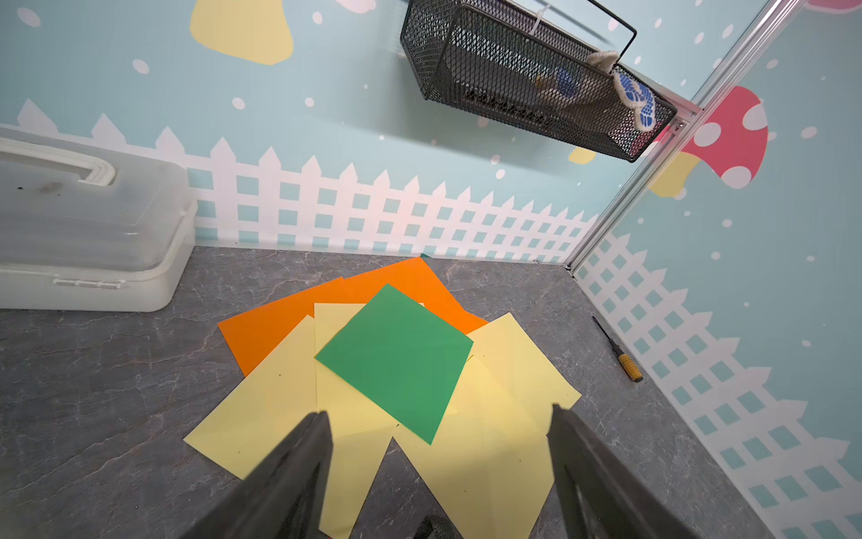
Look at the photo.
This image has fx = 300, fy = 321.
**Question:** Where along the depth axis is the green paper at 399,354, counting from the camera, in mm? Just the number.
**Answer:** 474

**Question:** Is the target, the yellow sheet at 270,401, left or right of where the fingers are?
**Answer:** left

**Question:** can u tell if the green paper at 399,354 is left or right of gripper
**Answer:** left

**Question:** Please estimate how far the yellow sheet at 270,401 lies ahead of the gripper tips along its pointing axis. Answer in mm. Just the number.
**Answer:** 193

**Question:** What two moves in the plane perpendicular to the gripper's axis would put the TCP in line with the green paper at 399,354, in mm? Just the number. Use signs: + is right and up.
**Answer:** [-56, -249]

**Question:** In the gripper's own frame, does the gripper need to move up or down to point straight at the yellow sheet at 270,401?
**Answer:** down

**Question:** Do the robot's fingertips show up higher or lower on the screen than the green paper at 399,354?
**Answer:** lower

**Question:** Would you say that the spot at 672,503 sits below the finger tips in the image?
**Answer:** yes

